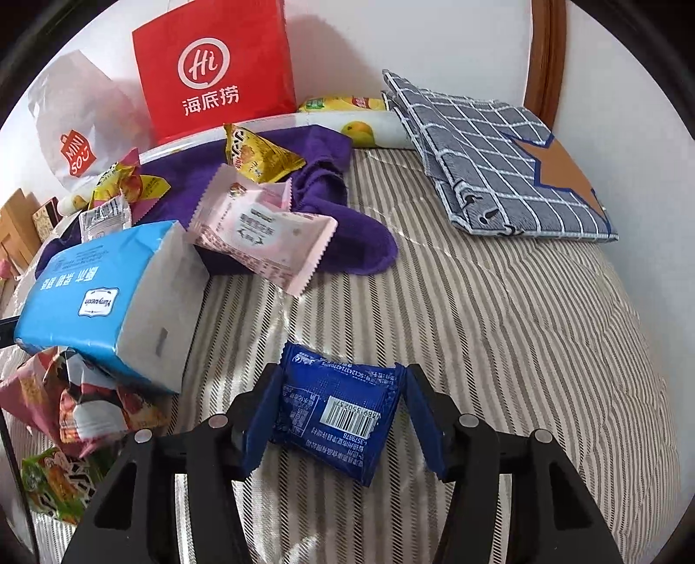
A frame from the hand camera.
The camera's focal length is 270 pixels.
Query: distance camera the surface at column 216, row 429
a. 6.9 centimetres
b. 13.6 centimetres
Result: a. 6.9 centimetres
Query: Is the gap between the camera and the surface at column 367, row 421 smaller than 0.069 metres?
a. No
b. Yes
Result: a. No
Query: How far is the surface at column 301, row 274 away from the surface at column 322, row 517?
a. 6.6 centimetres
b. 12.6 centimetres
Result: b. 12.6 centimetres
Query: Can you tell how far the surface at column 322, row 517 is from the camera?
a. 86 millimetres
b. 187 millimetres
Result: a. 86 millimetres
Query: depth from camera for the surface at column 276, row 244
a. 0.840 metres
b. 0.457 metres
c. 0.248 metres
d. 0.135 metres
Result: d. 0.135 metres
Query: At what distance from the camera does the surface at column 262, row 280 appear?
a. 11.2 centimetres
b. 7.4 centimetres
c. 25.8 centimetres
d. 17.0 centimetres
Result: d. 17.0 centimetres
